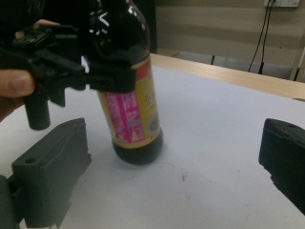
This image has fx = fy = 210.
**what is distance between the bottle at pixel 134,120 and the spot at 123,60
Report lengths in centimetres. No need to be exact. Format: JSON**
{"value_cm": 6}

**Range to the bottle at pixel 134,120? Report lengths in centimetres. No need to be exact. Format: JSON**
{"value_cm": 21}

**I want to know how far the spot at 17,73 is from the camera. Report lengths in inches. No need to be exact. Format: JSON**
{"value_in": 6}

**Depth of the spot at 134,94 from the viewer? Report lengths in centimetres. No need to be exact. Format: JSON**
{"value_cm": 20}

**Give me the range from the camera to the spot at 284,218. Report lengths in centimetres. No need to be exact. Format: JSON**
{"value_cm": 19}

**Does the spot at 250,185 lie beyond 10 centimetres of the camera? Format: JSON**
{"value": true}

